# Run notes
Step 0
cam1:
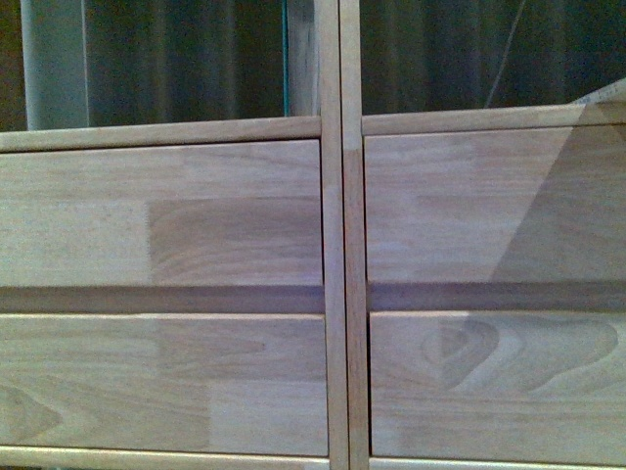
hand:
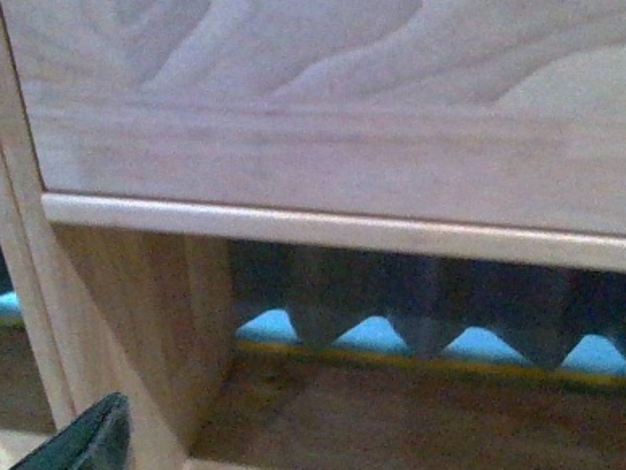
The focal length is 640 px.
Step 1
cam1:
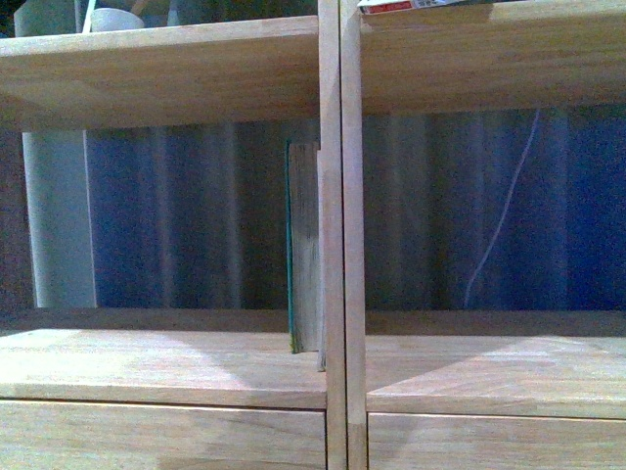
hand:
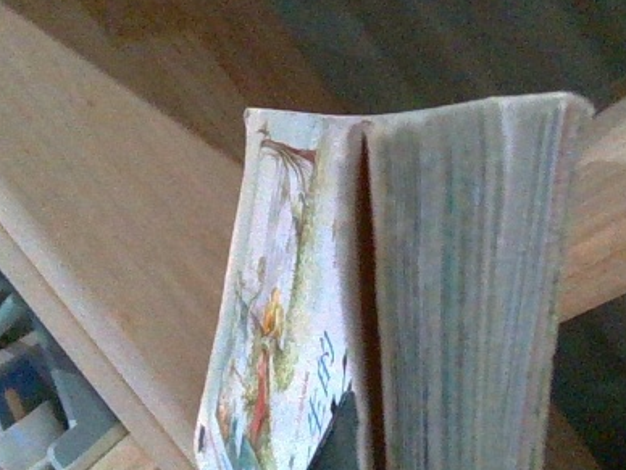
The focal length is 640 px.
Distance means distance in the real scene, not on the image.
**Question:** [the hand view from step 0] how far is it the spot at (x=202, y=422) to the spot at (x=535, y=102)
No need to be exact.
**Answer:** 51 centimeters

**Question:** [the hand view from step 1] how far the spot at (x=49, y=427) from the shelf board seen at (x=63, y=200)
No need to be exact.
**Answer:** 27 centimeters

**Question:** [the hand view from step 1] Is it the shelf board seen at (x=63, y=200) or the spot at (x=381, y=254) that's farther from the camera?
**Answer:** the shelf board seen at (x=63, y=200)

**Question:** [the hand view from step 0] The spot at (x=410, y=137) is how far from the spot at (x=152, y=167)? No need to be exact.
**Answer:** 14 centimeters

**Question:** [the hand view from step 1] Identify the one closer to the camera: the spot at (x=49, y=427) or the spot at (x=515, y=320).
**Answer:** the spot at (x=515, y=320)

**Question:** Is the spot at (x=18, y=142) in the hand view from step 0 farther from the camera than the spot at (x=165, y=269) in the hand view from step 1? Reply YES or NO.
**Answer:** YES

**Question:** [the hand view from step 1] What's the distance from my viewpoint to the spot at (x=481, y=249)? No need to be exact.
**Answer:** 6 centimeters

